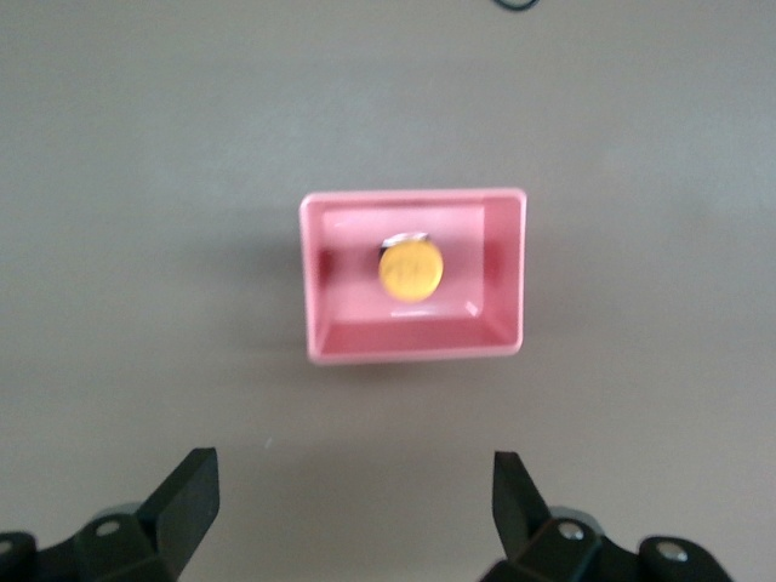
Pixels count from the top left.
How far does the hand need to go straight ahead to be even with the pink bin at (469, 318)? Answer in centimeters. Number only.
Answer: 22.1
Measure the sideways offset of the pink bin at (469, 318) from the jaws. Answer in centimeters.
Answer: right 7.7
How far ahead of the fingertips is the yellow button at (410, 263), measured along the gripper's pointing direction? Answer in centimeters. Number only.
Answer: 13.8
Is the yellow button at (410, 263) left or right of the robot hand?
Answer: right
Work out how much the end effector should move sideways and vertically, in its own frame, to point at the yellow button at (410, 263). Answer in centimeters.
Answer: right 2.4, up 6.2
